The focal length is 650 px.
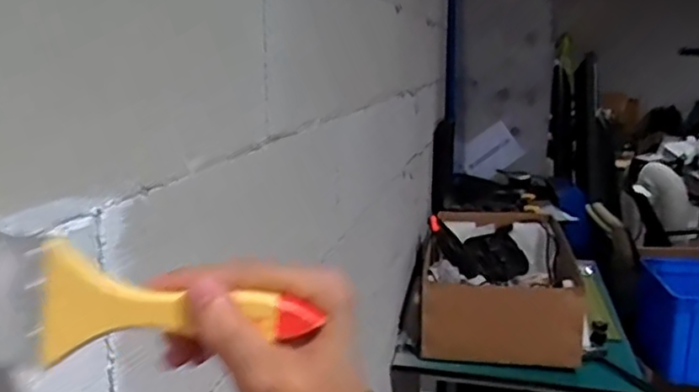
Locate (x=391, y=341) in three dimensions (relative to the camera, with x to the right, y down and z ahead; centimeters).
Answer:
(10.4, 36.2, 161.4)

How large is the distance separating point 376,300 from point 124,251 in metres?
1.18

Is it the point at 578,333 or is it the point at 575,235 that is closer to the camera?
the point at 578,333

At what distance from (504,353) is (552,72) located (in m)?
1.60

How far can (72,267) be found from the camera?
0.29 m

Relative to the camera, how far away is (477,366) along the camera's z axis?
1524 millimetres

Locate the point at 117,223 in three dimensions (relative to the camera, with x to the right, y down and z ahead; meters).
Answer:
(-0.151, 0.018, 0.421)

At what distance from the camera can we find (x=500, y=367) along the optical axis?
1.49m

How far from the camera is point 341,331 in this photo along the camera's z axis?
1.032 ft

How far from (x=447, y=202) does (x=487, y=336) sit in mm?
965

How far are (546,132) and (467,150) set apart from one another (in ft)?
1.28

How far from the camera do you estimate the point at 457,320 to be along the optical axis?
150.7 cm

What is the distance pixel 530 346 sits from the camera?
1483mm

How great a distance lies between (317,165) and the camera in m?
0.89

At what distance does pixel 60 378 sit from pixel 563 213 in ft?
6.32

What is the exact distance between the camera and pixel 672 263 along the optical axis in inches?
77.83

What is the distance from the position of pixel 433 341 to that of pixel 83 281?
53.56 inches

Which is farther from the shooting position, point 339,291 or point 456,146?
point 456,146

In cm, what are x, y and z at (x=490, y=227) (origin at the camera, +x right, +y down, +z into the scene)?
(42.2, 9.5, 193.7)

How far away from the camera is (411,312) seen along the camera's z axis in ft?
5.58

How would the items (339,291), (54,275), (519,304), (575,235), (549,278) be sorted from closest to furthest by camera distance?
1. (54,275)
2. (339,291)
3. (519,304)
4. (549,278)
5. (575,235)

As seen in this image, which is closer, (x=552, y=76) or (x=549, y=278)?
(x=549, y=278)

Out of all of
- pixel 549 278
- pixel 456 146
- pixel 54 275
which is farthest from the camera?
pixel 456 146
